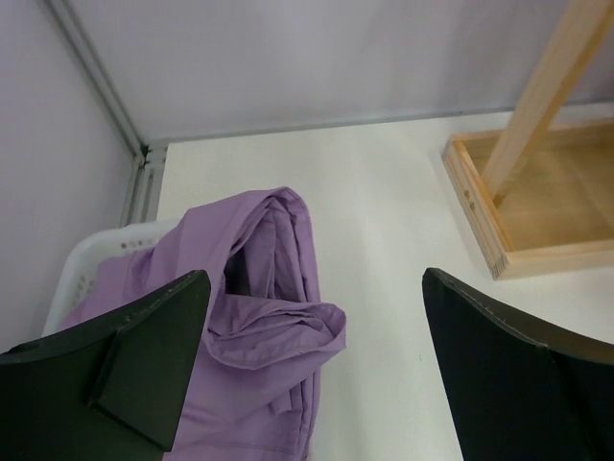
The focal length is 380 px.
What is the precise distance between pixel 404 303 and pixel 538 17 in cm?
50.7

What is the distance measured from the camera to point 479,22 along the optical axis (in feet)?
1.925

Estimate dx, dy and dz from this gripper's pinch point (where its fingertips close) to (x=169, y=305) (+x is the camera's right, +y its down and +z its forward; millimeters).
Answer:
(-44, 3, -37)

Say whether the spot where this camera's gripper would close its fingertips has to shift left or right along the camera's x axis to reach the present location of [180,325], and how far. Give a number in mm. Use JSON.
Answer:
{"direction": "left", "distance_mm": 44}

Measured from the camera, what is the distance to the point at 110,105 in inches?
24.23

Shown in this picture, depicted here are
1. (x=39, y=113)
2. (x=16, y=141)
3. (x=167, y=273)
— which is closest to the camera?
(x=167, y=273)

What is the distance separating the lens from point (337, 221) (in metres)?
0.570

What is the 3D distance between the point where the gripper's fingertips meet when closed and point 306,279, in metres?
0.175

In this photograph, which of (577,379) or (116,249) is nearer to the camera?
(577,379)

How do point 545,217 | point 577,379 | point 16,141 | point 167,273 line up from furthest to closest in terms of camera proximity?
point 545,217, point 16,141, point 167,273, point 577,379

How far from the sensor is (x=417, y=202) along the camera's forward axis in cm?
58.5

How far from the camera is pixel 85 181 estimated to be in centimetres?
54.6

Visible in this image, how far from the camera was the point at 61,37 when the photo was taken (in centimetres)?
51.2

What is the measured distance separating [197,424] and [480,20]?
66.9cm

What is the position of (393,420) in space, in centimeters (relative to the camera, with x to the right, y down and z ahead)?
(9.1, 20.9, 41.2)

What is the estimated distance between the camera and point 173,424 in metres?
0.115

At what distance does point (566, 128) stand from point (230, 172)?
559mm

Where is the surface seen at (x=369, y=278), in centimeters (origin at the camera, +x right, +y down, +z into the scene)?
(7.9, 6.4, 51.3)

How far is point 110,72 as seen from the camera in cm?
58.9

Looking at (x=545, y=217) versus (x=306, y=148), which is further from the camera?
(x=306, y=148)

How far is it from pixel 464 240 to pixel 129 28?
0.578 metres

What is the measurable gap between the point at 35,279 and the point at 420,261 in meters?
0.479

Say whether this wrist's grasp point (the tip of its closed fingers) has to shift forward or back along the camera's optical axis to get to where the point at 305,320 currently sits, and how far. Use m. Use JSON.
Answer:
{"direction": "forward", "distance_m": 0.151}

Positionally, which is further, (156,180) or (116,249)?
(156,180)

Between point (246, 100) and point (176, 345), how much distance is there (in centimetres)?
60.7

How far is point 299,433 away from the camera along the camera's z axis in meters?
0.308

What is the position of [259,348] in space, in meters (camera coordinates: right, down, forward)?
(-0.040, 0.088, 0.283)
